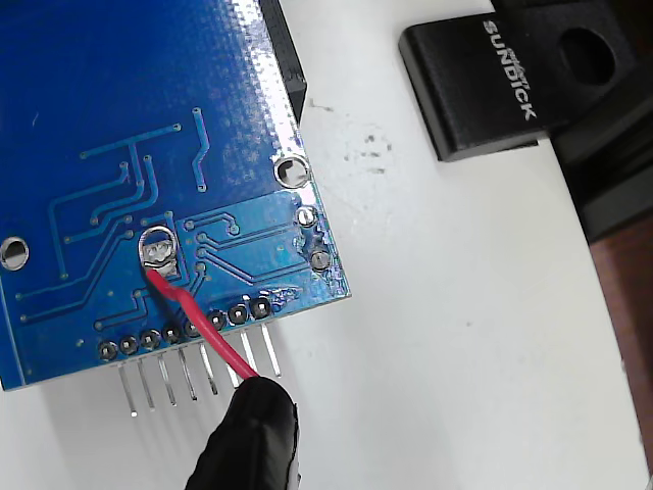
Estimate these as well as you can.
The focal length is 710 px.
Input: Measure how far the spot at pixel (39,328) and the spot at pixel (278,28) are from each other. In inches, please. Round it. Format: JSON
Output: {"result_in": 4}
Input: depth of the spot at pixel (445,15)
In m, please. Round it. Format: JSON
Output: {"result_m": 0.27}
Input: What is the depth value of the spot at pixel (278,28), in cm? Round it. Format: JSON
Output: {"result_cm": 18}
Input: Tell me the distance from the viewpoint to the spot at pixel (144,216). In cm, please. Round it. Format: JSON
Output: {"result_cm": 16}
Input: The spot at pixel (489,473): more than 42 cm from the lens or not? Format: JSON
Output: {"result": false}
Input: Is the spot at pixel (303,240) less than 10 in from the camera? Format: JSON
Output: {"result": true}
